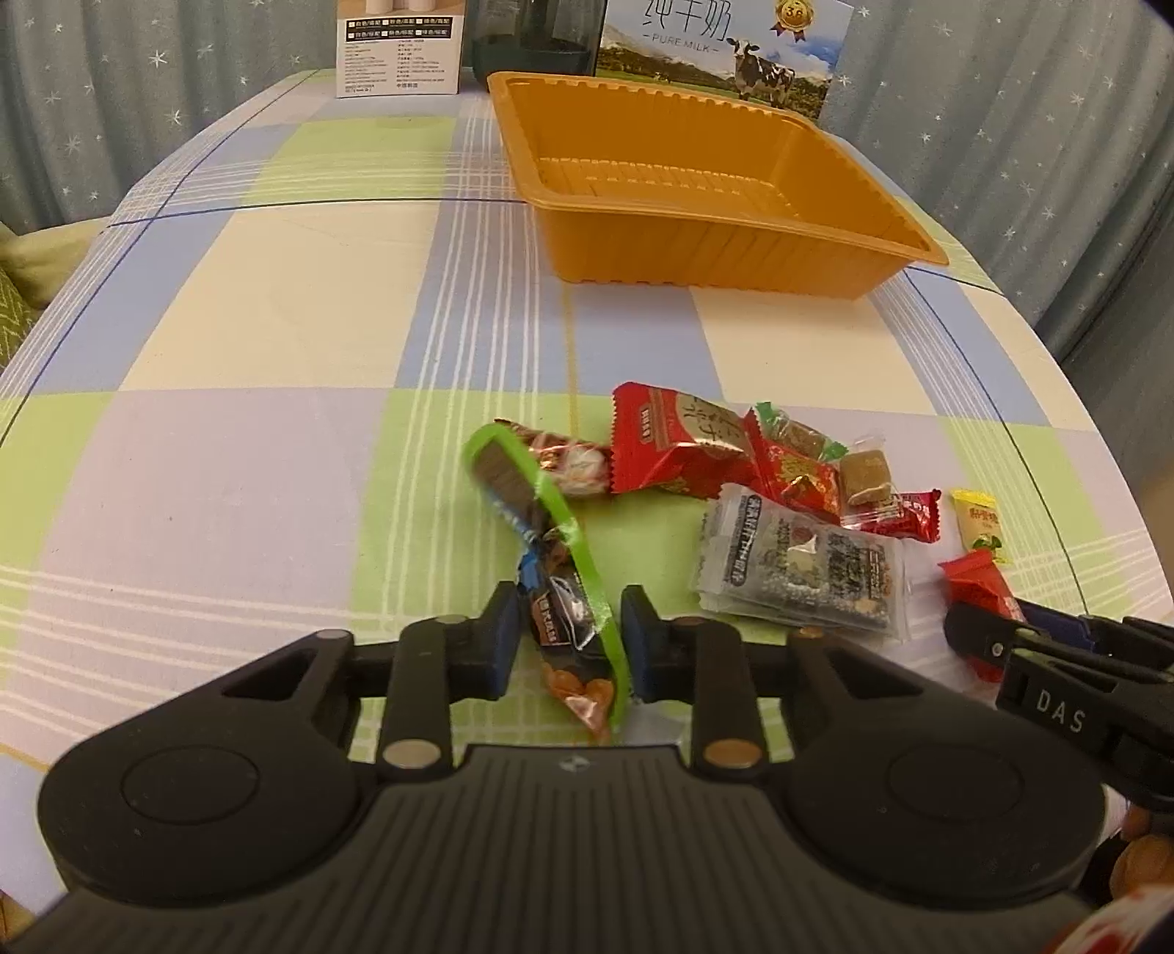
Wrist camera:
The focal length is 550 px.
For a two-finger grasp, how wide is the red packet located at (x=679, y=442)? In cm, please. 5.0 cm.
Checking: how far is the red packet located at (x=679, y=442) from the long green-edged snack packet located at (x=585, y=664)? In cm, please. 8.2 cm.
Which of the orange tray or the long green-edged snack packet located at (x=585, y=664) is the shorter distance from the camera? The long green-edged snack packet.
